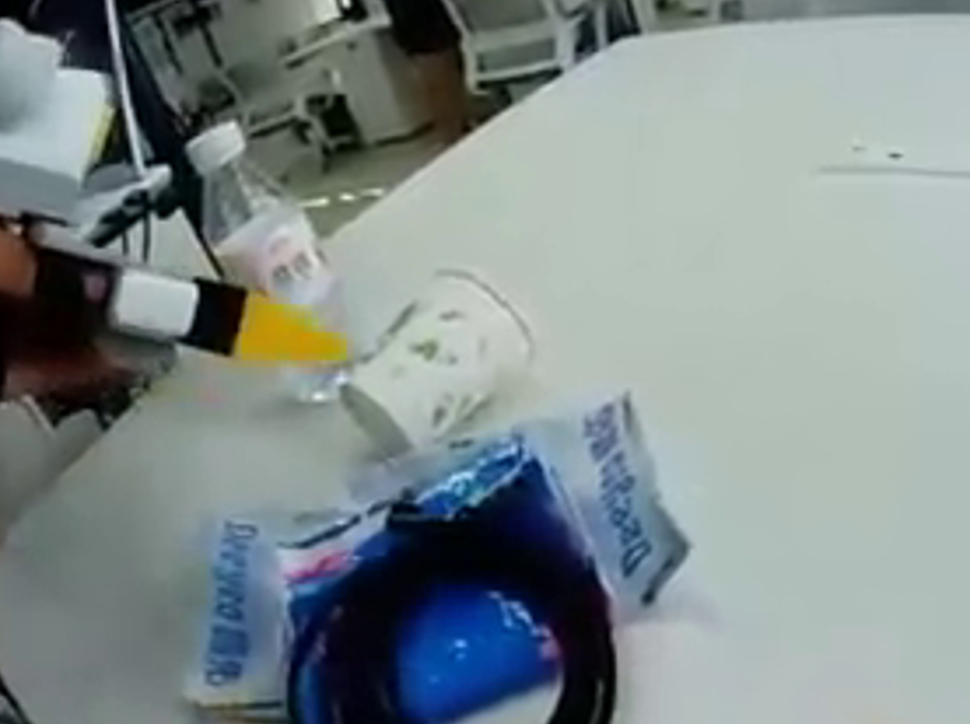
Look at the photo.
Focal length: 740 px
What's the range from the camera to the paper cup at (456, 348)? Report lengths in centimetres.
Roughly 34.3 cm.
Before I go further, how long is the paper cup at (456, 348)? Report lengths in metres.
Roughly 0.092 m.
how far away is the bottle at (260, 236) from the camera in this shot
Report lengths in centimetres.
Roughly 37.4 cm.
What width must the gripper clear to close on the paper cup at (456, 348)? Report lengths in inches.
Roughly 2.2 in.
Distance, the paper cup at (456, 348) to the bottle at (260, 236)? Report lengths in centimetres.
Roughly 13.6 cm.
